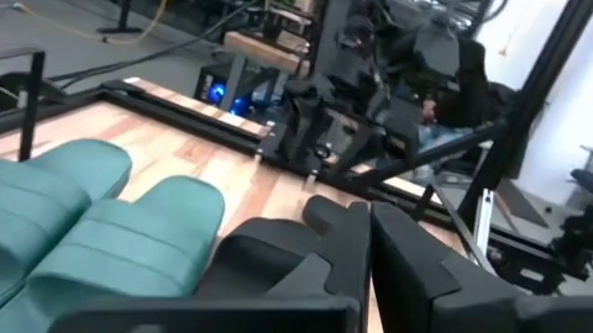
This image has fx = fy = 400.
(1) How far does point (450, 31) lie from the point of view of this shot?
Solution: 456 millimeters.
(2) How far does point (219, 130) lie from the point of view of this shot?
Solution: 811 millimeters.
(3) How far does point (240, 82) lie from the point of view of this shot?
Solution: 2186 millimeters.
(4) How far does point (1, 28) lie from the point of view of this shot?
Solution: 3340 millimeters.
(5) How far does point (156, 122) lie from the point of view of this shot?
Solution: 766 millimeters.
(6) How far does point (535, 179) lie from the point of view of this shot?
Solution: 3869 millimeters.
